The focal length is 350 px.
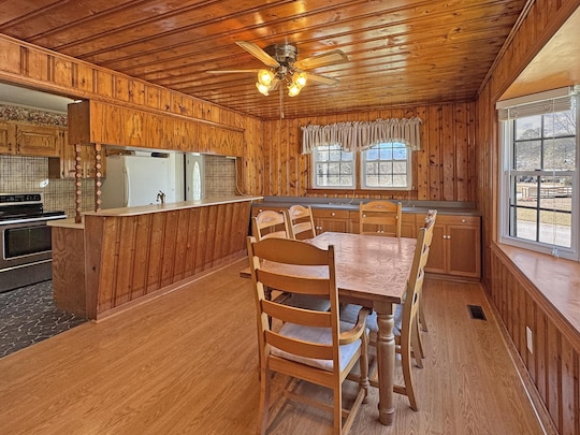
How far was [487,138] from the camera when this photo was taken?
3535 mm

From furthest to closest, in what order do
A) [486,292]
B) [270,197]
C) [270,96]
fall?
[270,197] > [270,96] > [486,292]

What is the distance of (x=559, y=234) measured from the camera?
2.45 m

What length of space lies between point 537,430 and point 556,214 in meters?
1.59

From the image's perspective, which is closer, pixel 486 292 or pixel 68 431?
pixel 68 431

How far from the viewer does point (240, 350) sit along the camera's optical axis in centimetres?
257

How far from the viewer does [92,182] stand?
5.87m

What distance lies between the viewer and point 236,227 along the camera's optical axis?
17.2 ft

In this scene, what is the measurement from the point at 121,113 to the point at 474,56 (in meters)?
3.44

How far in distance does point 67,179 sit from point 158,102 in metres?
2.57

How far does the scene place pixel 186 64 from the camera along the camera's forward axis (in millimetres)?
3375

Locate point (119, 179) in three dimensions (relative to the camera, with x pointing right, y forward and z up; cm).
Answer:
(-260, 549, 57)

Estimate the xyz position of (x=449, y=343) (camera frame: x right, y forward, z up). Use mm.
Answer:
(1237, 2582, -975)

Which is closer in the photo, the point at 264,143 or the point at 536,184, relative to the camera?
the point at 536,184

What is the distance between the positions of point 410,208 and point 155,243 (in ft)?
10.9

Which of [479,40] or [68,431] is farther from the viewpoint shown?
[479,40]

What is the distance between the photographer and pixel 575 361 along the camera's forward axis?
137 centimetres

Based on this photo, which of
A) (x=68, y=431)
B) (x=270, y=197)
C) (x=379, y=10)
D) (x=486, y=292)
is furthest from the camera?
(x=270, y=197)

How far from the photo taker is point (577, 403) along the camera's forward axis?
134 cm

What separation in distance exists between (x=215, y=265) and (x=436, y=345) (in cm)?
319

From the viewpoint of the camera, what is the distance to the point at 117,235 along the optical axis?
11.0ft

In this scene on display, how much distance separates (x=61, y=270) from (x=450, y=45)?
13.3 ft

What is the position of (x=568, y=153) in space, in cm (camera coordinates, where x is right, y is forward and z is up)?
(197, 237, 45)
